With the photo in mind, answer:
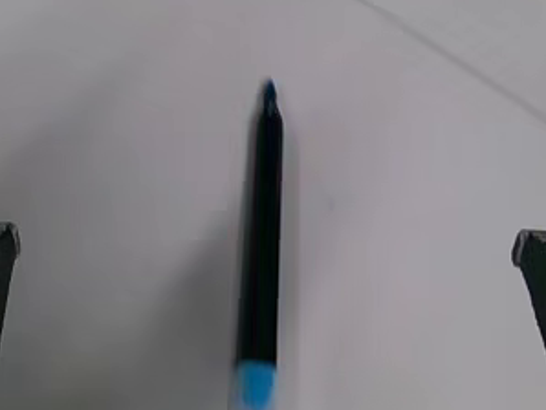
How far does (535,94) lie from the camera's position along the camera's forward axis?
34.6 cm

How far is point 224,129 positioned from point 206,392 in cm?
9.7

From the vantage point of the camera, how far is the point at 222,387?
195 millimetres

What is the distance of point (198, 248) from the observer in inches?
8.64

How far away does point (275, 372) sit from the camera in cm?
20.4

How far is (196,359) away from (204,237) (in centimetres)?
4.1

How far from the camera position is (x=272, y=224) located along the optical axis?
222 mm

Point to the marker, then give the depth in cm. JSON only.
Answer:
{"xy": [261, 231], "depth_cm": 22.0}

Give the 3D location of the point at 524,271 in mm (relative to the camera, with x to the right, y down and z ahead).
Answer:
(35, 10, 109)

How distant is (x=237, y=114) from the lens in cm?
25.9

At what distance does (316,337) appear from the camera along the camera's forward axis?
0.707 feet

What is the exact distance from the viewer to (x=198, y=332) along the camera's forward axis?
0.664 feet

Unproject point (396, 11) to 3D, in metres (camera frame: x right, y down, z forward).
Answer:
(0.055, -0.087, 0.339)
